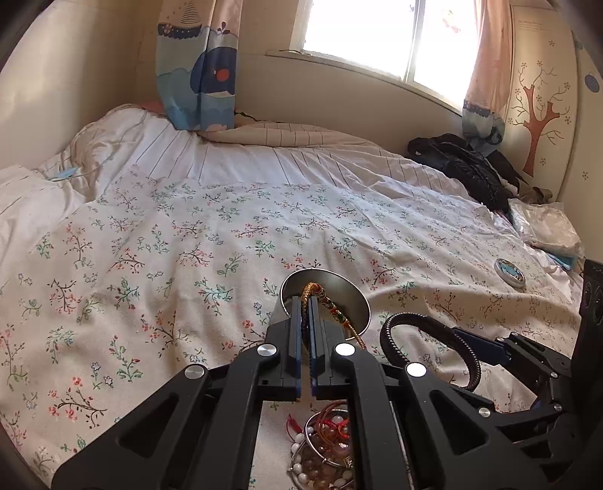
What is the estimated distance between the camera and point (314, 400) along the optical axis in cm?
18.2

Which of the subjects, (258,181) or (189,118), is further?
(189,118)

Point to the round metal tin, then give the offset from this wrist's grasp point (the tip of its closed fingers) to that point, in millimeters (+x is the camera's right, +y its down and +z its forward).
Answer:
[354,302], offset (64, 30, 127)

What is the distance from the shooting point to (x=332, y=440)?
134 mm

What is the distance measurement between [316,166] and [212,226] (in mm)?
457

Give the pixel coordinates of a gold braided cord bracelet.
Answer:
(332, 303)

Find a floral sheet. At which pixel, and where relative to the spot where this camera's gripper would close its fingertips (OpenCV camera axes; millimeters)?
(189,245), offset (-165, -35, 190)

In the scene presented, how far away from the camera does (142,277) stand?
250 mm

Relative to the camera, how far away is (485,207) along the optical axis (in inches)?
26.09

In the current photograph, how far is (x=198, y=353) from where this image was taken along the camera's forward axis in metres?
0.187

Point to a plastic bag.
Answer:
[547, 226]

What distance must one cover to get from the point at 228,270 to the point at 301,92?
968mm

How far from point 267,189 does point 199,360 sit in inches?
16.74

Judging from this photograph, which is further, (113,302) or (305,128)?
(305,128)

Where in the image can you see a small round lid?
(510,273)

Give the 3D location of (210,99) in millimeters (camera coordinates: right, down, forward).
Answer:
(-343, -561, 716)

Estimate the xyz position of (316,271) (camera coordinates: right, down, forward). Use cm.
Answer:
(2.0, 3.0, 27.0)

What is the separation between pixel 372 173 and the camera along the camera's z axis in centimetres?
70.8

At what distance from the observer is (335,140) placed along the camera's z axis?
0.875 m

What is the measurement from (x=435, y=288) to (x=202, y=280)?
31.3cm

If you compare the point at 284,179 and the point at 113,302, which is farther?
the point at 284,179

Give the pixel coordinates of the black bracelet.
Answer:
[426,339]

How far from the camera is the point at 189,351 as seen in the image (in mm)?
184
